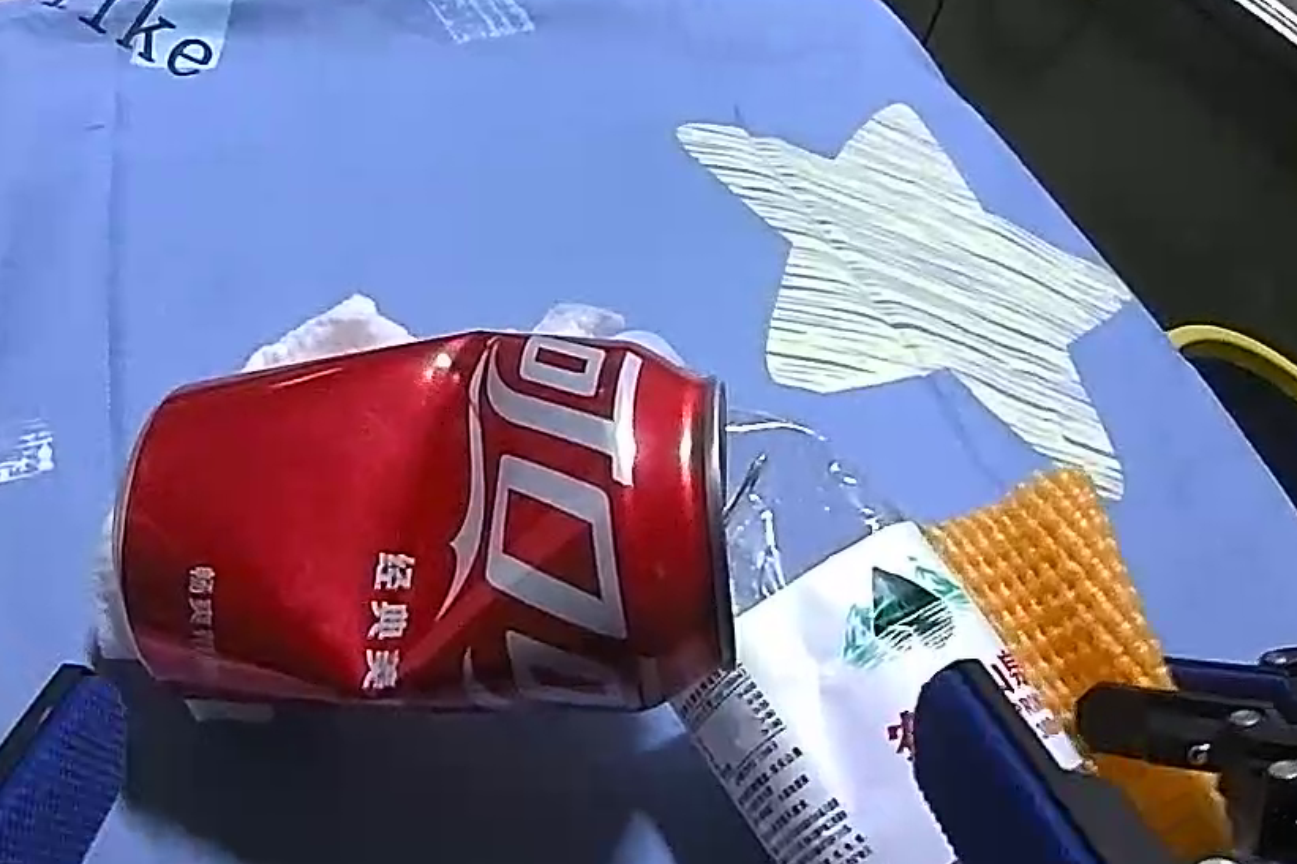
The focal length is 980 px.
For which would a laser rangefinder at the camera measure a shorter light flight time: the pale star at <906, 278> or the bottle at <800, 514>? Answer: the bottle
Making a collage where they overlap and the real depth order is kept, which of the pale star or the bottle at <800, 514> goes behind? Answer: the pale star
